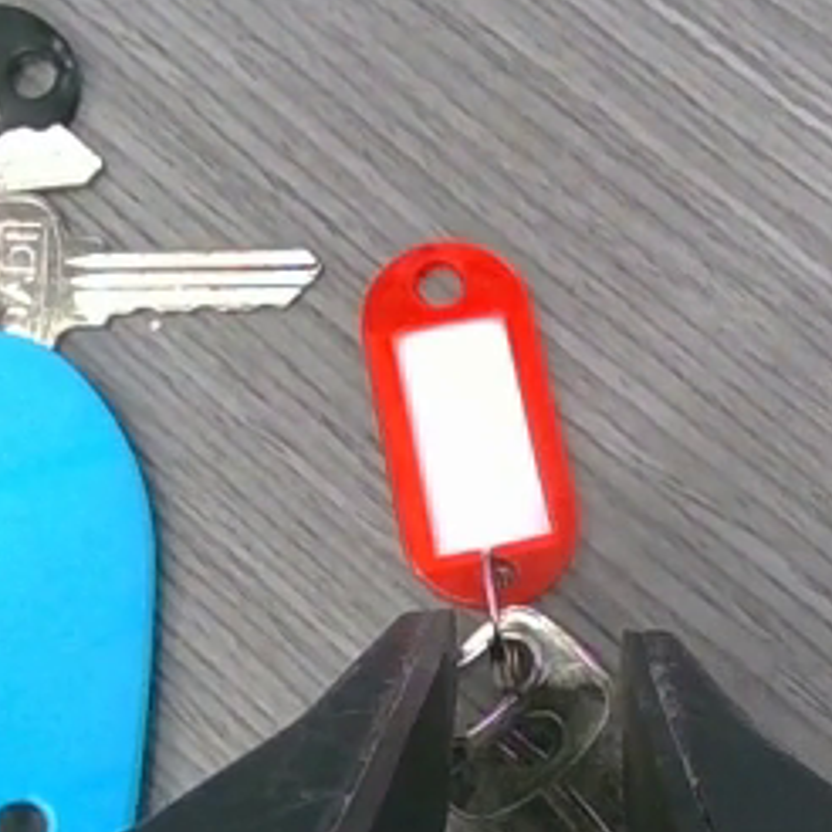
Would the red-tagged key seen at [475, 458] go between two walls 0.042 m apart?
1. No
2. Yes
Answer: 2.
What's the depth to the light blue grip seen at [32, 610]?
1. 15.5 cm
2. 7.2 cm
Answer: 1.
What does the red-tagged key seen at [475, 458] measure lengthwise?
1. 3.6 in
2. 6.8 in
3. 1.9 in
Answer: 3.
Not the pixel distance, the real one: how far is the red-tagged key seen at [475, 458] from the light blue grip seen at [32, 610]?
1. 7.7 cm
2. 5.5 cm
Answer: 2.
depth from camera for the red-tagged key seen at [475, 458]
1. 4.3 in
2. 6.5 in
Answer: 2.
